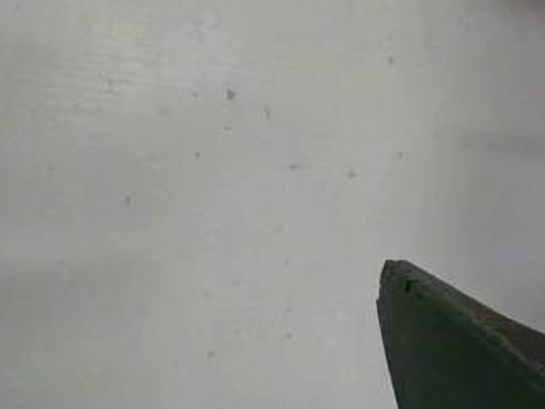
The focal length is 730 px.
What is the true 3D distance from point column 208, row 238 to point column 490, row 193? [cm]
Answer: Around 24.2 cm, point to point.
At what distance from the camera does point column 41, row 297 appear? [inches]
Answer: About 10.2 in.
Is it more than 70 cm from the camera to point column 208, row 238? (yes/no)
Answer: No
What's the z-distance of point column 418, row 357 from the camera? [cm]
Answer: The camera is 12.8 cm from point column 418, row 357.
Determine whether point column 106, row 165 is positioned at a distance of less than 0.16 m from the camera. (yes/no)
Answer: No
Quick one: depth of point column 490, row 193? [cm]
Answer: 48.8 cm from the camera.
